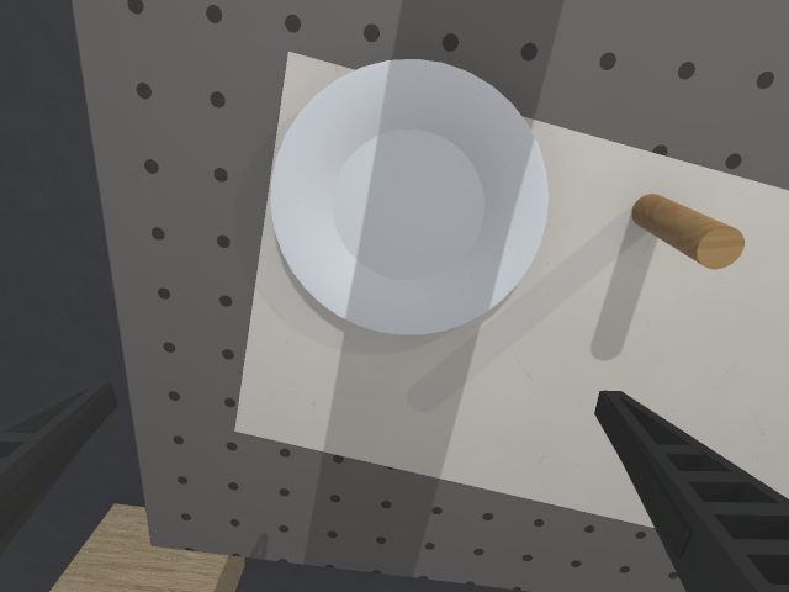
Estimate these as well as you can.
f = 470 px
Q1. Side offset from my fingertips to the cylinder at [689, 231]? In inches, please. A rough figure will do. Write numbers in words.
A1. right six inches

Q2. With a tolerance of 2 inches, is the gripper pointed at the spot at pixel [523, 74]?
A2. no

Q3. How far forward is the cylinder at [689, 231], measured from the fingertips along where the gripper points? In inches, please. A rough figure will do. Write numbers in words.
A3. six inches

Q4. How far ahead, along the approach direction, is the plate at [409, 196] from the gripper fingers? In inches, please. A rough figure will do. Write numbers in words.
A4. nine inches

Q5. Ignoring left-right and up-down, how far ahead of the fingers along the gripper's pointing direction is the spot at pixel [661, 58]? In inches, please. A rough figure will do. Write numbers in words.
A5. nine inches

